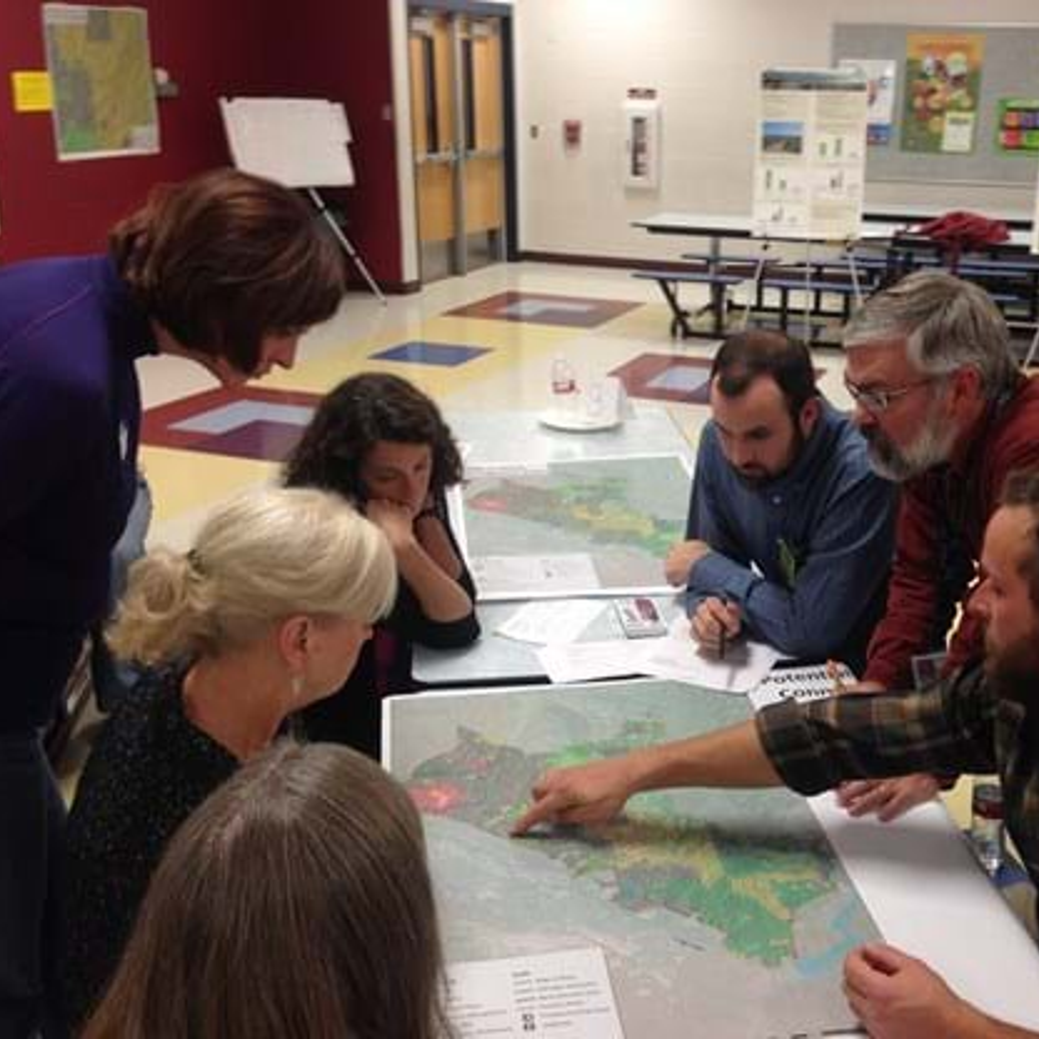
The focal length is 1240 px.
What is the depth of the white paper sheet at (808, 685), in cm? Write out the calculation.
Opposite edges: (747, 694), (855, 678)
Actual size ≈ 18.1 cm
Size in pixels = √((855 − 747)² + (694 − 678)²) = 109 px
Depth = focal length × actual size / size in pixels = 1240 × 18.1 / 109 = 205.9 cm
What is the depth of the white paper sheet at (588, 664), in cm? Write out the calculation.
Opposite edges: (539, 662), (652, 651)
Actual size ≈ 19.3 cm
Size in pixels = √((652 − 539)² + (662 − 651)²) = 114 px
Depth = focal length × actual size / size in pixels = 1240 × 19.3 / 114 = 209.9 cm
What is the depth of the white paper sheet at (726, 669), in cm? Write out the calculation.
Opposite edges: (655, 641), (766, 676)
Actual size ≈ 19.8 cm
Size in pixels = √((766 − 655)² + (676 − 641)²) = 116 px
Depth = focal length × actual size / size in pixels = 1240 × 19.8 / 116 = 211.7 cm
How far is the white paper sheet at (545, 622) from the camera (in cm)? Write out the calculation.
Opposite edges: (499, 627), (595, 620)
Actual size ≈ 17.8 cm
Size in pixels = √((595 − 499)² + (627 − 620)²) = 96 px
Depth = focal length × actual size / size in pixels = 1240 × 17.8 / 96 = 229.9 cm
